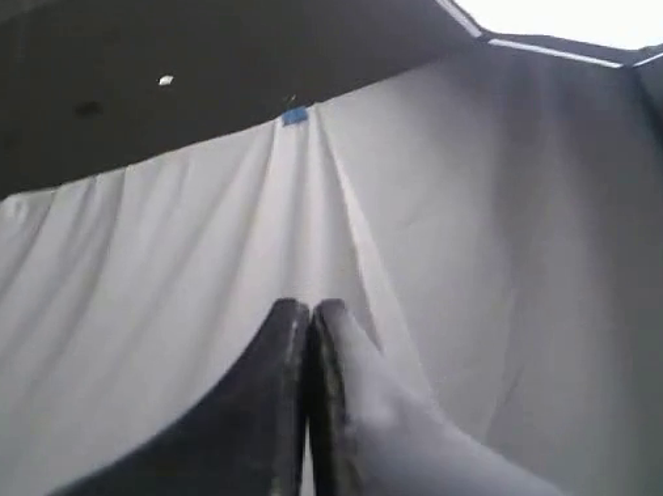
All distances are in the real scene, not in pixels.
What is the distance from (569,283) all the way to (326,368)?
1033 millimetres

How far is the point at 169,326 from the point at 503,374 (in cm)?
53.7

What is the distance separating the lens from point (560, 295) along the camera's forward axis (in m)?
1.055

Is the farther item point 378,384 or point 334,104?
point 334,104

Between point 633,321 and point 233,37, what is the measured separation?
5.302 ft

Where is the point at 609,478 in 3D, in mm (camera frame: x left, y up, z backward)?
(-404, -334, -1000)

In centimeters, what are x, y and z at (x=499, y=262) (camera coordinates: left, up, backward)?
(-28.2, -2.3, -110.6)

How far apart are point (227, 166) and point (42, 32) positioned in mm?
1450

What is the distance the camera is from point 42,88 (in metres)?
2.339

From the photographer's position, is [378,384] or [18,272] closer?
[378,384]

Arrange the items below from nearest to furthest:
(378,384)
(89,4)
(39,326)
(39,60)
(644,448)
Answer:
(378,384) < (644,448) < (39,326) < (89,4) < (39,60)

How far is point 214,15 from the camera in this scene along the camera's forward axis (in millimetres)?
2097

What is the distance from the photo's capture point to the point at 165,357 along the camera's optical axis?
1.019m

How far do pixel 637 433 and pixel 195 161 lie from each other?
0.821 m

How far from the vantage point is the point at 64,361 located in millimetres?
1070

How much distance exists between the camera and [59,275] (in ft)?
3.752

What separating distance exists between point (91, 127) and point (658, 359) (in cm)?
214.9

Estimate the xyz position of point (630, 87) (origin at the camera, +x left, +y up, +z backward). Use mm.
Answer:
(-501, 271, -1098)

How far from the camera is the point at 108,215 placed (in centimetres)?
115.4

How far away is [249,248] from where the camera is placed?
3.436 feet

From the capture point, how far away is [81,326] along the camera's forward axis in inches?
42.72

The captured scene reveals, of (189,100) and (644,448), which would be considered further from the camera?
(189,100)

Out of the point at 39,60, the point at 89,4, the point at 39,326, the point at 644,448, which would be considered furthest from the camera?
the point at 39,60
